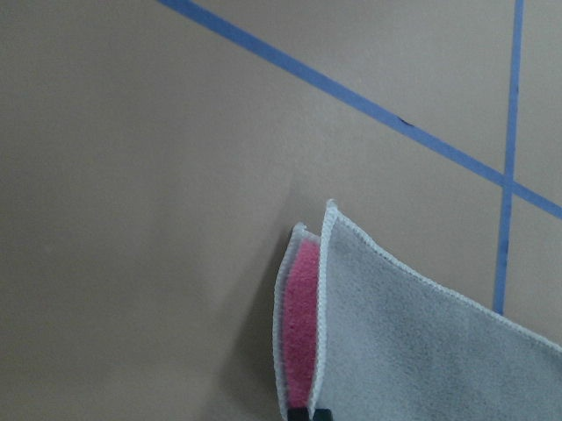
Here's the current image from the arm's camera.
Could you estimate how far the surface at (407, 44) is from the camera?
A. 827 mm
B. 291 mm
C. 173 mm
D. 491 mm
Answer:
B
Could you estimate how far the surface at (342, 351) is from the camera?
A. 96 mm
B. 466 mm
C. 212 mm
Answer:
C
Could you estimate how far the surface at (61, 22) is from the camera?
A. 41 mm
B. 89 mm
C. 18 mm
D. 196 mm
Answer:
D
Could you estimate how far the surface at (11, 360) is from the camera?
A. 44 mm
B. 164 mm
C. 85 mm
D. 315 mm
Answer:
B
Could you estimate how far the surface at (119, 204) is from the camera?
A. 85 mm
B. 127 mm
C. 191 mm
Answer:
C
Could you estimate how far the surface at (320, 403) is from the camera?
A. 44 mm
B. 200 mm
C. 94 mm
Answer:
B
